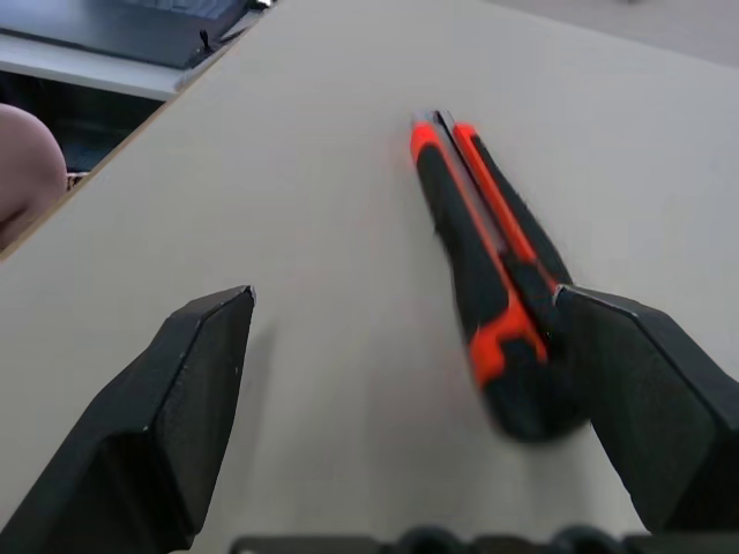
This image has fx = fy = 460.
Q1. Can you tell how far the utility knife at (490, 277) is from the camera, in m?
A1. 0.138 m.

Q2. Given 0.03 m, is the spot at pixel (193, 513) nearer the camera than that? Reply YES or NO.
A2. NO.

